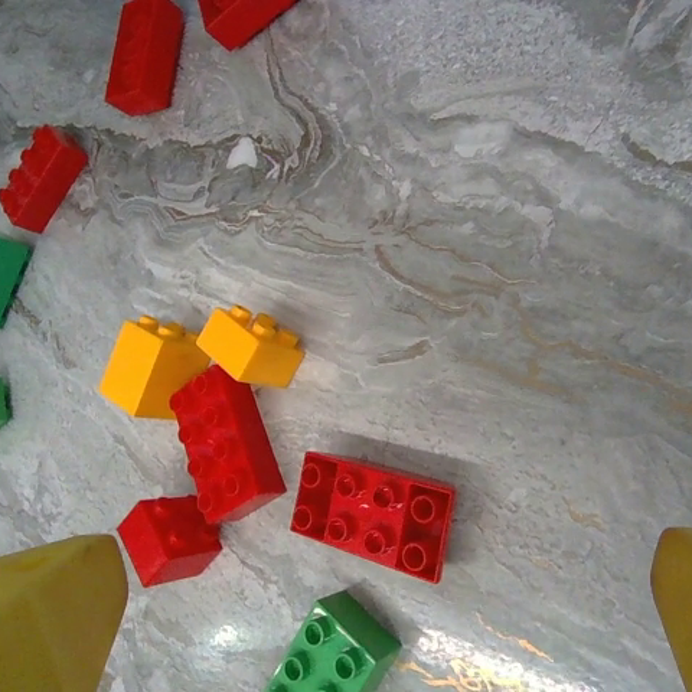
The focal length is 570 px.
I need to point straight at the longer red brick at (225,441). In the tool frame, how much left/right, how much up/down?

Left: 6.8 cm, down: 6.7 cm.

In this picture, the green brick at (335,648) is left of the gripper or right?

Left.

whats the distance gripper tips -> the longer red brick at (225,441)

16.2 cm.

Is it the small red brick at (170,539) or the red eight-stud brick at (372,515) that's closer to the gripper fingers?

The red eight-stud brick.

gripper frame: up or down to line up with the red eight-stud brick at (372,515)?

Down.

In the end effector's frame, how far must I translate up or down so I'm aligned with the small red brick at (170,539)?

Down: 10.4 cm.

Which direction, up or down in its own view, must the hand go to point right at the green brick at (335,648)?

Down.

